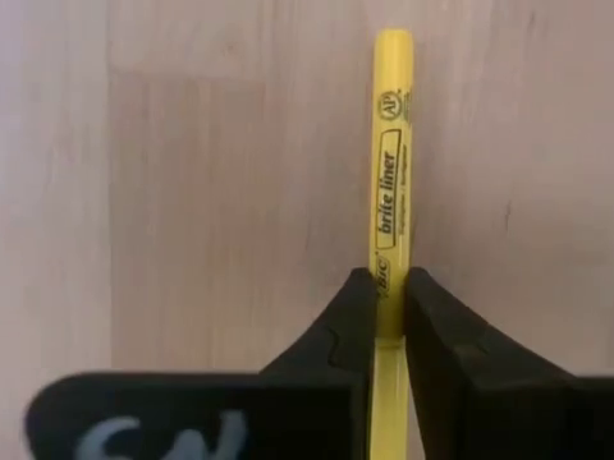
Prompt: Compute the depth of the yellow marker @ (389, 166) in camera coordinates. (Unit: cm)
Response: 9.6cm, roughly.

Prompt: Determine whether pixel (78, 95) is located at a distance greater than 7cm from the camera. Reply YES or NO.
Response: YES

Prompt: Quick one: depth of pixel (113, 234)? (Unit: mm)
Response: Roughly 110mm from the viewpoint.

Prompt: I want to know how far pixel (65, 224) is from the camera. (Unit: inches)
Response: Roughly 4.4in from the viewpoint.

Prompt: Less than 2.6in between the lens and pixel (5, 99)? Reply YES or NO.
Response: NO

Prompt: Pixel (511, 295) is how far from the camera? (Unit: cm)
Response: Roughly 10.2cm from the viewpoint.

